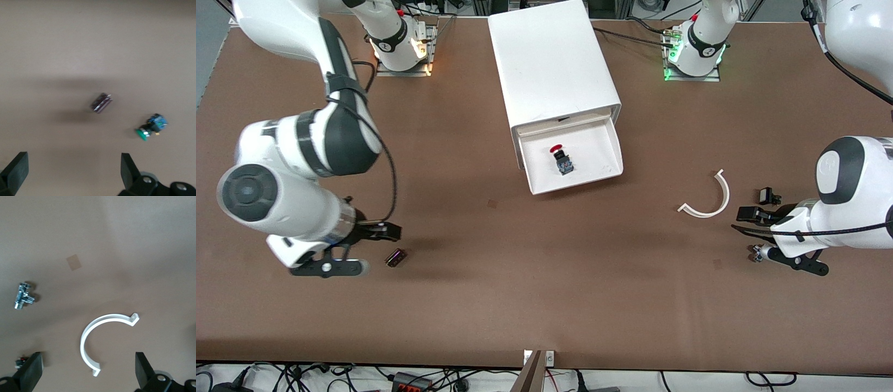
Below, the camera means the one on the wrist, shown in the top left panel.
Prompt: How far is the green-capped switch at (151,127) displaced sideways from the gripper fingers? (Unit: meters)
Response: 0.189 to the right

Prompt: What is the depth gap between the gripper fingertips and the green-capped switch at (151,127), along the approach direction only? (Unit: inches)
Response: 10.0

